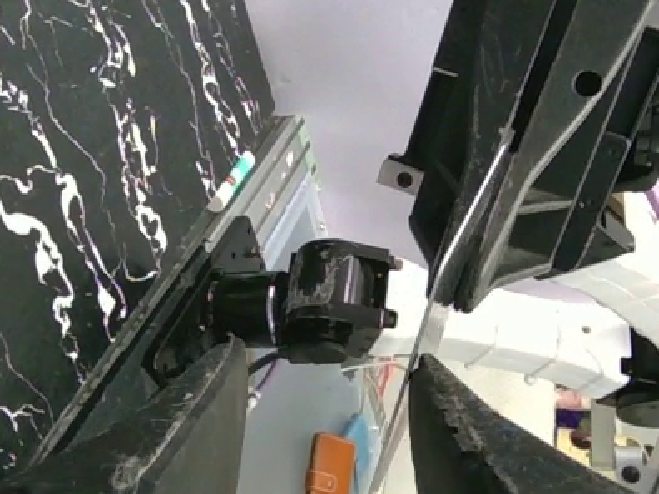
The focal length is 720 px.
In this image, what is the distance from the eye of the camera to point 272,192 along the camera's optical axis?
2.387 ft

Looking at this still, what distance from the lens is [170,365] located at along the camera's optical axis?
524 mm

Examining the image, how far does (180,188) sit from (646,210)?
1.096 ft

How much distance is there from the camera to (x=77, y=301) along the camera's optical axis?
0.437 metres

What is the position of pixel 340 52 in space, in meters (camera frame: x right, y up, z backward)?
(0.011, 0.198, -0.739)

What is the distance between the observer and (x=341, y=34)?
0.727 meters

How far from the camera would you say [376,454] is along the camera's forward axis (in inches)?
38.77

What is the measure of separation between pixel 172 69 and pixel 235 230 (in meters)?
0.149

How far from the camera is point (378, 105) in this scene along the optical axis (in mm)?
763

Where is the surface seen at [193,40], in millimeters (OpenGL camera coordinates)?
(-111, 169, -595)

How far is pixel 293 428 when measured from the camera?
745mm

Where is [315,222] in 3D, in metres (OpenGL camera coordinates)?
(-0.016, 0.029, -0.845)

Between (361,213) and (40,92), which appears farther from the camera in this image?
(361,213)

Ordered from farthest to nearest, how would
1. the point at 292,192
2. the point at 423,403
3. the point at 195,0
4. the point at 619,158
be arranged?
the point at 292,192, the point at 195,0, the point at 619,158, the point at 423,403

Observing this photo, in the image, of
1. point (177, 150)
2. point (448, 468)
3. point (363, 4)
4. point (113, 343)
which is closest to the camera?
point (448, 468)

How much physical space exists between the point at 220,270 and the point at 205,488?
505 mm

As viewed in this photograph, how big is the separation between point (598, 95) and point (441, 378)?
0.133 metres

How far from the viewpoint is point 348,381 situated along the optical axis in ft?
3.043

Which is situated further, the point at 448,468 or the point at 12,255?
the point at 12,255

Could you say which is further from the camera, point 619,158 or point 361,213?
point 361,213

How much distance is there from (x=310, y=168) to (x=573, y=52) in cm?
62.6

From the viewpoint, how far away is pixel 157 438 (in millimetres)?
91

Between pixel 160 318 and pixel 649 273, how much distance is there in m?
0.329
